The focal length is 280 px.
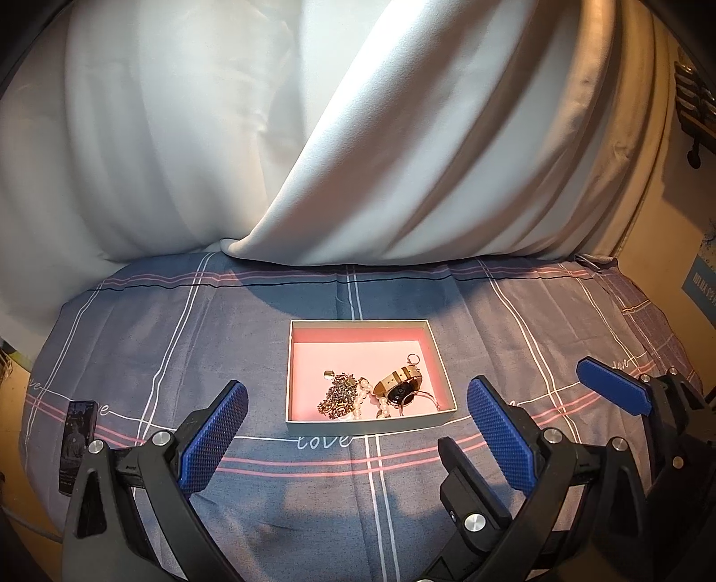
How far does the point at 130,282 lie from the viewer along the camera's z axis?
46.6cm

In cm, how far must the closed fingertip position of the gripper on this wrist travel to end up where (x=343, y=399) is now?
23.5

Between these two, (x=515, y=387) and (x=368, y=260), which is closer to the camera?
(x=515, y=387)

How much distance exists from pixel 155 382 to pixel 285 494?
0.833ft

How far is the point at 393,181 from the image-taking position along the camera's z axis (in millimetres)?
325

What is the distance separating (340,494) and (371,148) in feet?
1.24

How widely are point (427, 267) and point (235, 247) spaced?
379 millimetres

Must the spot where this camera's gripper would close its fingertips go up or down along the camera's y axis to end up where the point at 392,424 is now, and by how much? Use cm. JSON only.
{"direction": "down", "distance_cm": 10.8}

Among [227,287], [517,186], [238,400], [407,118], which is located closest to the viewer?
[238,400]

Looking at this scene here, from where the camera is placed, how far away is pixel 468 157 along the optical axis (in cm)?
34.0

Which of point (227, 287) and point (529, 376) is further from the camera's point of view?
point (227, 287)

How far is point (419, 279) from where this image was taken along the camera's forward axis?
1.753ft

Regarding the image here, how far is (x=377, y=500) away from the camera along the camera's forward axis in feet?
0.83

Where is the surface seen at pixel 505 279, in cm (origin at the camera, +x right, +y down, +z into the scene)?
(33.8, -5.0, 56.2)

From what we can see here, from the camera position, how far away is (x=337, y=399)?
0.34 m

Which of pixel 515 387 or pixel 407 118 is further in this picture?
pixel 515 387

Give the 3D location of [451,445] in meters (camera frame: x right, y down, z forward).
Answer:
(0.040, 0.061, 0.100)

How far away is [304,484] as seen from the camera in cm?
25.6

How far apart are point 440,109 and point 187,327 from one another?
491mm

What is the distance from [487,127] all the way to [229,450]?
0.55 m

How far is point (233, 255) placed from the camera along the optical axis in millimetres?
478

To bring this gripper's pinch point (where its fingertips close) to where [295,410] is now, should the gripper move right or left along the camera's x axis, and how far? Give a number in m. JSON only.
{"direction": "left", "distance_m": 0.080}

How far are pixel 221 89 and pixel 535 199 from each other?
56.9cm

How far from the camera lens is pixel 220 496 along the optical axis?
223 mm

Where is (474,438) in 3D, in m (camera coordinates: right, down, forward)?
(0.154, 0.179, 0.305)

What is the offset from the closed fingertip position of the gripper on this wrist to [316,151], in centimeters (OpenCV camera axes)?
(-3.9, -18.0, 10.6)

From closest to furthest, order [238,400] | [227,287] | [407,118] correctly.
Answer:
[238,400] < [407,118] < [227,287]
